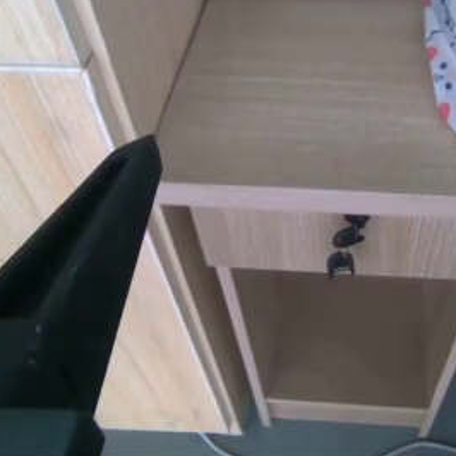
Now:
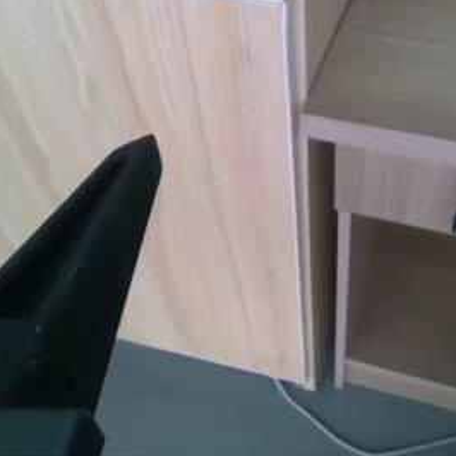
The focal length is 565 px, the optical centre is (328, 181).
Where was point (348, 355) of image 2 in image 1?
[268, 395]
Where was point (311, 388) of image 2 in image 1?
[237, 433]
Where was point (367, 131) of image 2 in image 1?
[216, 189]
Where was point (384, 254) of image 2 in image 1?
[293, 279]
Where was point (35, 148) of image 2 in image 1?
out of view
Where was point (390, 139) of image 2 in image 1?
[241, 195]
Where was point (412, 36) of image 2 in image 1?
[259, 72]
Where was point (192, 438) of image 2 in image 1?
out of view
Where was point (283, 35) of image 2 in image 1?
[93, 104]
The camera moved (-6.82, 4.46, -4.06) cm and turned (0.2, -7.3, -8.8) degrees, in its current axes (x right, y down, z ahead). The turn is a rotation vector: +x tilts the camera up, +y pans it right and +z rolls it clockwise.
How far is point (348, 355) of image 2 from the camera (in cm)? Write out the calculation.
Match in image 1: (268, 395)
Lens distortion: small
Corrected for the turn = (268, 395) rotated by (-0.2, 7.3, 8.8) degrees = (308, 389)
Shift in x = 308 − 348 = -40 px
Pixels from centre = 308 − 328 = -20 px
Depth = (focal length × move right − pixels from centre × move ahead) ÷ shift = (565 × (-6.82) − (-20) × (-4.06)) ÷ (-40) = (-3853.3 − 81.2) ÷ (-40) = -3934.5 ÷ (-40) = 98.4 cm
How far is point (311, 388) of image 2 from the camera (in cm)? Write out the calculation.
Match in image 1: (237, 433)
Lens distortion: small
Corrected for the turn = (237, 433) rotated by (-0.2, 7.3, 8.8) degrees = (273, 420)
Shift in x = 273 − 311 = -38 px
Pixels from centre = 273 − 328 = -55 px
Depth = (focal length × move right − pixels from centre × move ahead) ÷ shift = (565 × (-6.82) − (-55) × (-4.06)) ÷ (-38) = (-3853.3 − 223.3) ÷ (-38) = -4076.6 ÷ (-38) = 107.3 cm
